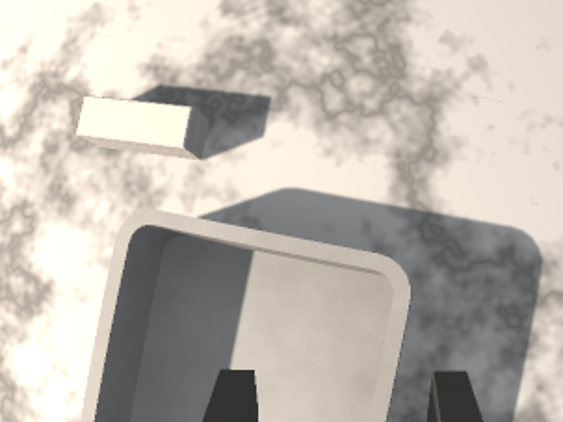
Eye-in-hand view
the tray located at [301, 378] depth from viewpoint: 33.6 centimetres
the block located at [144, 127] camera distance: 34.2 centimetres
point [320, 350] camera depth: 33.6 centimetres
